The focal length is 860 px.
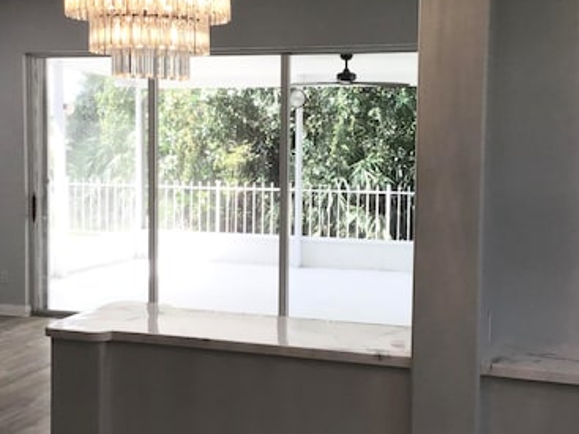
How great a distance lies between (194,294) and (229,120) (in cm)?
138

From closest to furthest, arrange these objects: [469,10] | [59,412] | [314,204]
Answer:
1. [469,10]
2. [59,412]
3. [314,204]

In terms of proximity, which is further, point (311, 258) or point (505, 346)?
point (311, 258)

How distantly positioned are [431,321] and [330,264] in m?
3.56

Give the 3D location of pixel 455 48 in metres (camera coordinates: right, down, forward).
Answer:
(0.53, -0.54, 2.77)

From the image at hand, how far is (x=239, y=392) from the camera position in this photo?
10.3ft

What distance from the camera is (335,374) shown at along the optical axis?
3.02 meters

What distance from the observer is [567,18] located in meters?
3.01

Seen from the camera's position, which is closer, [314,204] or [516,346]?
[516,346]

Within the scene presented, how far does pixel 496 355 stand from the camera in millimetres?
2946

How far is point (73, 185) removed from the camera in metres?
6.99

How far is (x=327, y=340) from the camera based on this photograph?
10.3 feet

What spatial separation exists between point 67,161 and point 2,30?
117 cm

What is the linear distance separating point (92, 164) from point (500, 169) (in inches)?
176

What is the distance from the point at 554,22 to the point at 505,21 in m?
0.17

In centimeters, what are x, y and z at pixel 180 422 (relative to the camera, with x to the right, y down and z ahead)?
(-41, 77, 322)

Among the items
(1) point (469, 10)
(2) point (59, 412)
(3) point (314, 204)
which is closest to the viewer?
(1) point (469, 10)

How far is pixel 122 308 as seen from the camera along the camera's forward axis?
3.65m

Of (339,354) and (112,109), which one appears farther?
(112,109)

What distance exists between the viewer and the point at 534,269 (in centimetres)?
313

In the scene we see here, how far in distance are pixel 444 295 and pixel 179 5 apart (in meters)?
1.36

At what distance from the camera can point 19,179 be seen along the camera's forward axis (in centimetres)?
696

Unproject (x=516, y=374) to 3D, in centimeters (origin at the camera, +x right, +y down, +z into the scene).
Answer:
(74, 52, 283)
